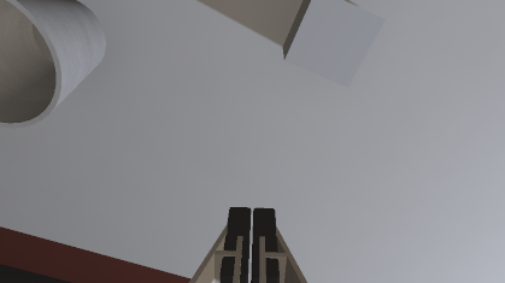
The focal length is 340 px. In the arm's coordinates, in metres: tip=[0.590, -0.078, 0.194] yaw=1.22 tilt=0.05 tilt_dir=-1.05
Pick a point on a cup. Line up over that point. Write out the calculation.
Cup: pixel (13, 53)
Going straight down, the gripper lands at: (263, 91)
Gap right in the picture ≈ -0.172 m
Gap up in the picture ≈ 0.027 m
Picture right, in the arm's axes = (cos(yaw), sin(yaw)) = (cos(1.22), sin(1.22)) = (0.344, 0.939)
Picture up, in the arm's axes = (-sin(yaw), cos(yaw)) = (-0.939, 0.344)
Move = gap right × picture right + gap up × picture up = -0.172 × (0.344, 0.939) + 0.027 × (-0.939, 0.344) = (-0.085, -0.152) m
New position = tip + move = (0.590, -0.078) + (-0.085, -0.152) = (0.505, -0.230) m
Distance to move = √((-0.085)² + (-0.152)²) = 0.174 m
Already lined up (within 0.02 m)? 0.174 ≥ 0.02, so no
